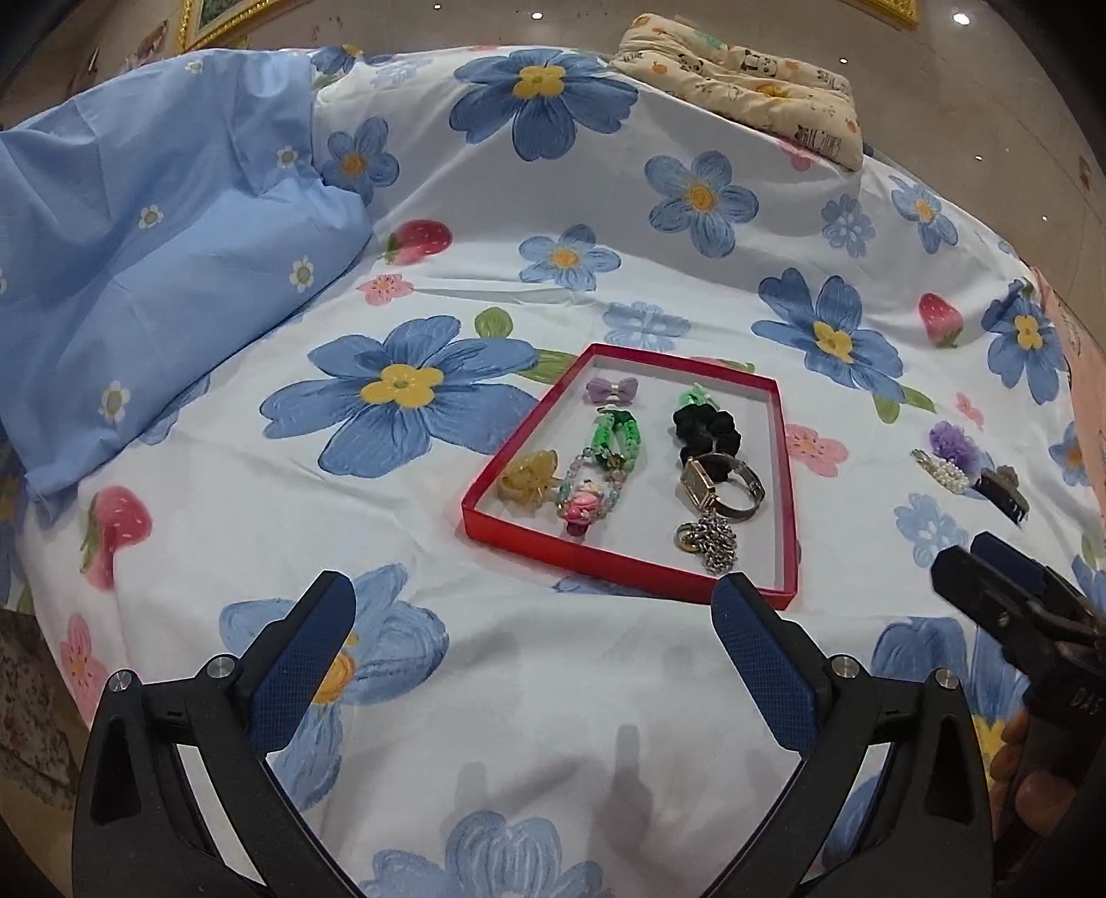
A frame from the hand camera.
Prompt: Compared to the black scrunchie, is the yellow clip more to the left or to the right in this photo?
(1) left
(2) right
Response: 1

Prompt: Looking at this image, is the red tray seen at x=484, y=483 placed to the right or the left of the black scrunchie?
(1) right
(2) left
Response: 2

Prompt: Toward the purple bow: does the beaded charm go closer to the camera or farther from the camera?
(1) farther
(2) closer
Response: 1

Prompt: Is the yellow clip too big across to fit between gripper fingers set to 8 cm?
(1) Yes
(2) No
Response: 2

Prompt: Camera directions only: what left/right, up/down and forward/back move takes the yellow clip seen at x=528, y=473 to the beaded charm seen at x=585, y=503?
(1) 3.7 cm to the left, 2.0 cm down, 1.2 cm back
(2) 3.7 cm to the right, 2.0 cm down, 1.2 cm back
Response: 2

